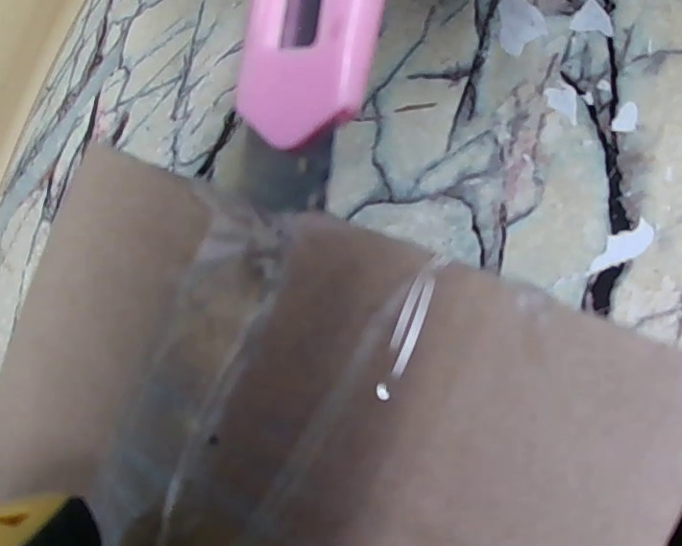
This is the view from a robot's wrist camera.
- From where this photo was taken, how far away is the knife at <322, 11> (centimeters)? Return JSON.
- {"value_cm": 10.5}
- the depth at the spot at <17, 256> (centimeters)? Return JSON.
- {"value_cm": 41.8}
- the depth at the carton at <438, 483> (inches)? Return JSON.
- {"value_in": 3.1}
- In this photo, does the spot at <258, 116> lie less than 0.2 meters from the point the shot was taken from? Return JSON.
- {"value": true}
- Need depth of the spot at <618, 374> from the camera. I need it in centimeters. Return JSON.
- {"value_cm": 7.4}
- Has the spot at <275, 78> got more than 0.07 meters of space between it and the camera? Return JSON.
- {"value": true}
